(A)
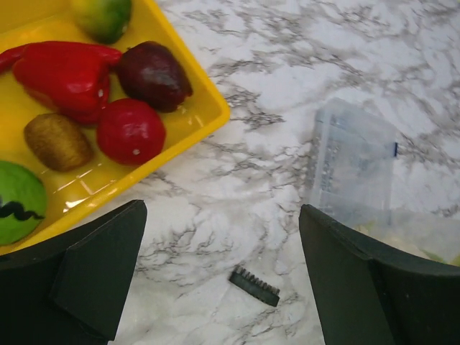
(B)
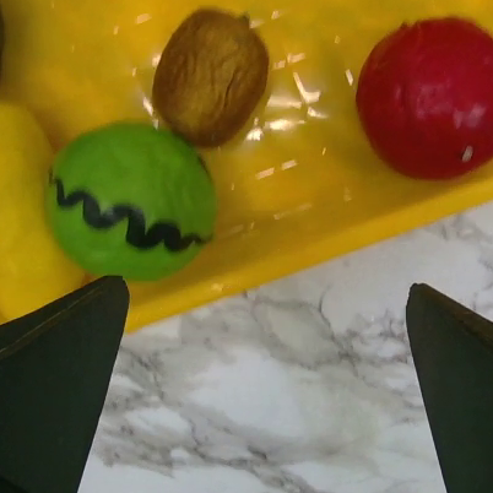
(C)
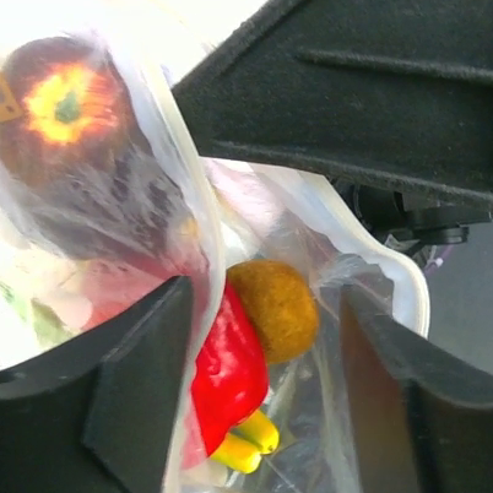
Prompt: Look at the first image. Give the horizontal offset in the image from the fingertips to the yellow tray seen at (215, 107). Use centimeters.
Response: 1.3 left

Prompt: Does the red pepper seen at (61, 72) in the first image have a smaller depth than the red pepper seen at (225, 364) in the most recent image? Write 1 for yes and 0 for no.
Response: 0

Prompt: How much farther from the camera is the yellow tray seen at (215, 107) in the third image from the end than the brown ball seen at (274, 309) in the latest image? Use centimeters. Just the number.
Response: 13.0

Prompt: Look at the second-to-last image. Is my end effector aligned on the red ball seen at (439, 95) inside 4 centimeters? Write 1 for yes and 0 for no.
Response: 0

